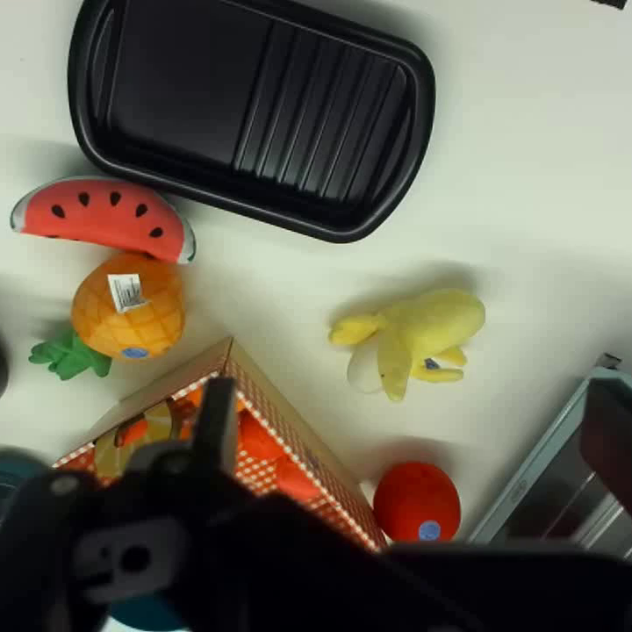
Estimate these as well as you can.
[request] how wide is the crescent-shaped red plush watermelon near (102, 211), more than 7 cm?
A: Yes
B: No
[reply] B
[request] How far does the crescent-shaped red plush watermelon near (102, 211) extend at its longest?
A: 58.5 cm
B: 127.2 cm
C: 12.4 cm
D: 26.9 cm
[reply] C
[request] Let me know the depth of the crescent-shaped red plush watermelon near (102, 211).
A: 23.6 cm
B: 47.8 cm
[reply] B
